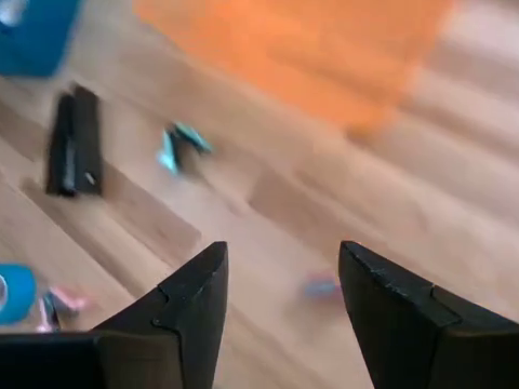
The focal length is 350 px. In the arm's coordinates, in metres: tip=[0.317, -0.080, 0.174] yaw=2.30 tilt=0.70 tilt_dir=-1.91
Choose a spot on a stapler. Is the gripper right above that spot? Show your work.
Stapler: at (76, 141)
Where the gripper would land: (355, 271)
Error right in the picture ≈ -0.261 m
Error up in the picture ≈ 0.128 m
Picture right, in the arm's axes = (cos(yaw), sin(yaw)) = (cos(2.30), sin(2.30)) = (-0.666, 0.746)
Picture up, in the arm's axes = (-sin(yaw), cos(yaw)) = (-0.746, -0.666)
Move = error right × picture right + error up × picture up = -0.261 × (-0.666, 0.746) + 0.128 × (-0.746, -0.666) = (0.078, -0.280) m
New position = tip + move = (0.317, -0.080) + (0.078, -0.280) = (0.395, -0.360) m
Length of the move = √(0.078² + (-0.280)²) = 0.291 m
Lined up (within 0.02 m)? 0.291 ≥ 0.02, so no
